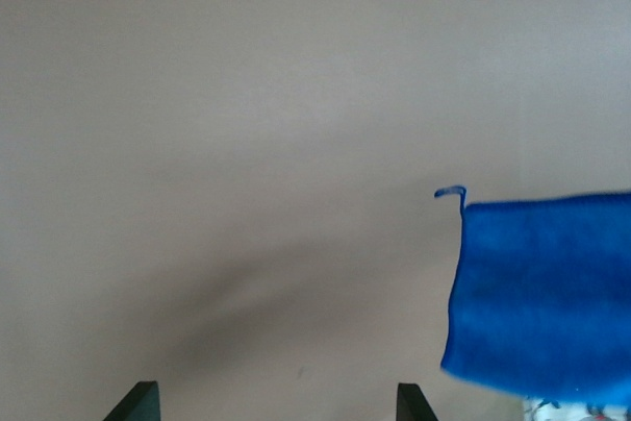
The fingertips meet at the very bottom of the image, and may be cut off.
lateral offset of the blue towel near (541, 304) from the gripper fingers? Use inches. 6.9 right
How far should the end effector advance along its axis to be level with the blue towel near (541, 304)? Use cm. 11.7
